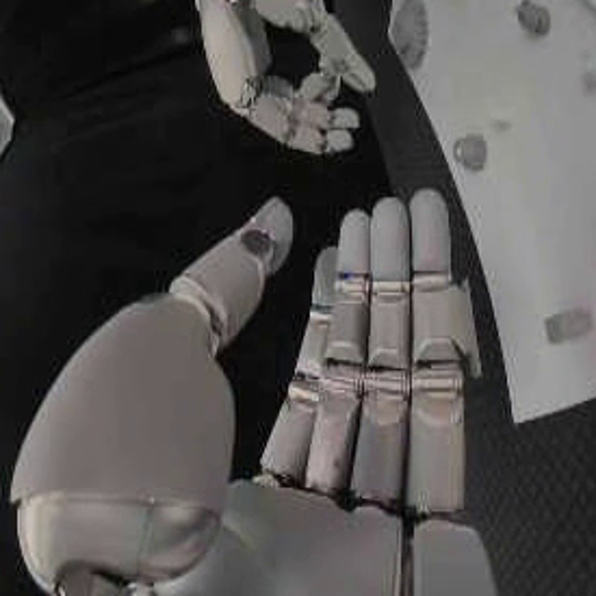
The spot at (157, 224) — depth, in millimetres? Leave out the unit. 727
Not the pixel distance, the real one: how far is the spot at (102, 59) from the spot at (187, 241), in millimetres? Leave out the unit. 939
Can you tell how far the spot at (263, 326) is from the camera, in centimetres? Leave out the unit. 59.1
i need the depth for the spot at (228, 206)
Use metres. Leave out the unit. 0.724
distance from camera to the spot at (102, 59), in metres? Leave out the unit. 0.929
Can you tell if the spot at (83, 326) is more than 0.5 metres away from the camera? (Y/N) Y
